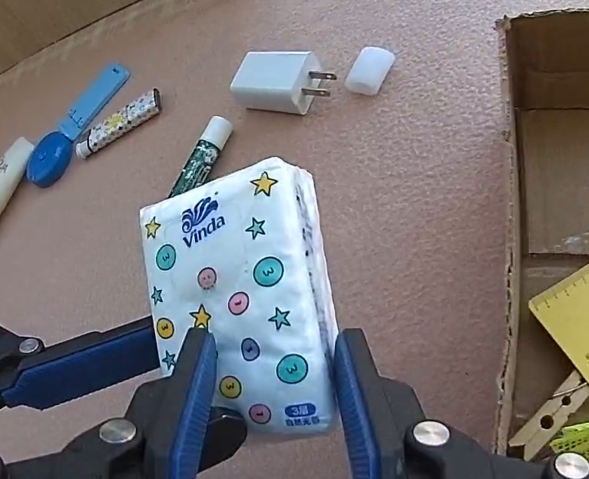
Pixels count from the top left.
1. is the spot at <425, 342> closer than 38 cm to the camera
Yes
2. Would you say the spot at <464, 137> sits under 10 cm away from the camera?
No
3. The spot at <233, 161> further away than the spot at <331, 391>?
Yes
